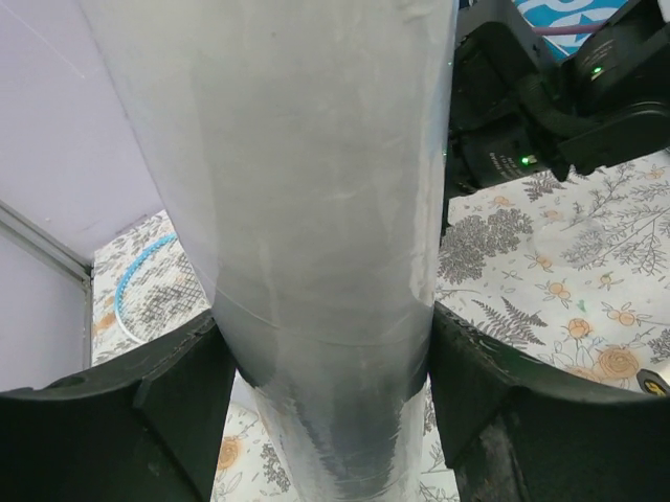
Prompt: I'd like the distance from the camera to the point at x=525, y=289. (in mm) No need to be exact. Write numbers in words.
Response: three hundred ninety-nine millimetres

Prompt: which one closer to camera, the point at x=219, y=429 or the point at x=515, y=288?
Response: the point at x=219, y=429

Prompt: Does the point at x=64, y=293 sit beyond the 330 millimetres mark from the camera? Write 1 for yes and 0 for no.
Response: 1

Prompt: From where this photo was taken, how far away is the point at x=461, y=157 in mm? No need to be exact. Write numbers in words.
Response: two hundred ninety-seven millimetres

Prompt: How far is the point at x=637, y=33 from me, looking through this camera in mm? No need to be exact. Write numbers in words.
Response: two hundred nineteen millimetres

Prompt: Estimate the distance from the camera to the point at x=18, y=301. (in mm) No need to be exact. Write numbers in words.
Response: five hundred sixty-nine millimetres

